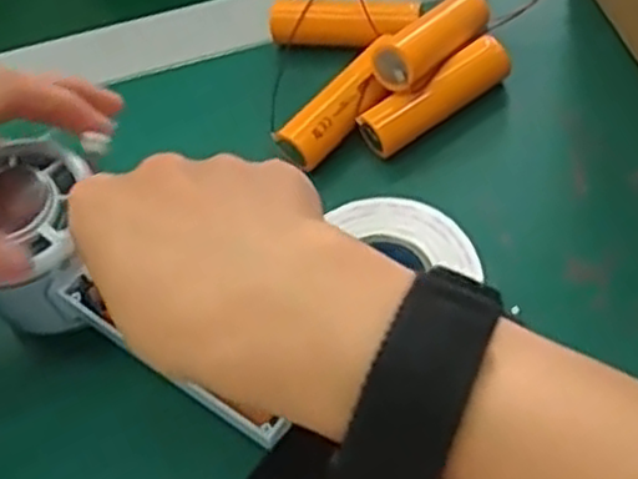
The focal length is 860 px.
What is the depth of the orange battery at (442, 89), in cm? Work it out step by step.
Edge pixels: (365, 142), (505, 49)
Physical size ~ 7.5 cm
Size in pixels = sqrt((505 - 365)**2 + (142 - 49)**2) = 168 px
Depth = focal length * physical size / size in pixels = 860 * 7.5 / 168 = 38.4 cm
